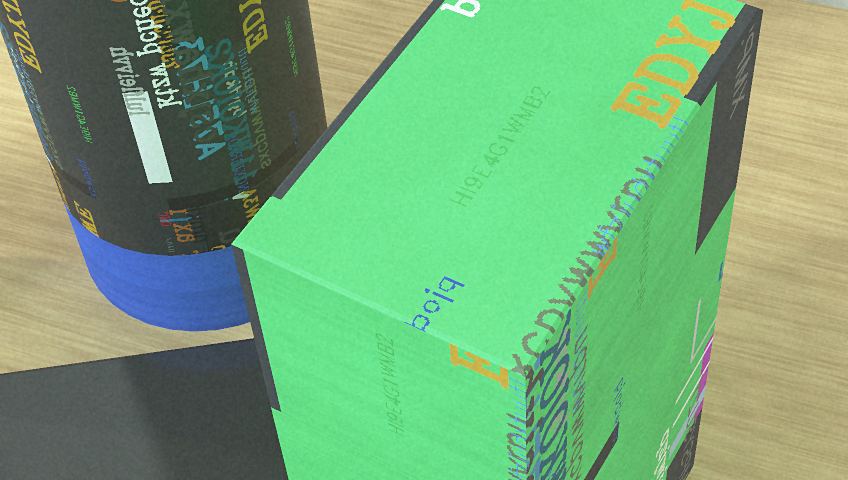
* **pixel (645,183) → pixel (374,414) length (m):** 0.071
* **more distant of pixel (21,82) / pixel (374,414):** pixel (21,82)
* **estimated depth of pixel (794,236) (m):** 0.519
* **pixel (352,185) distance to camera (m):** 0.298
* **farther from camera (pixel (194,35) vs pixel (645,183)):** pixel (194,35)
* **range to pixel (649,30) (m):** 0.320
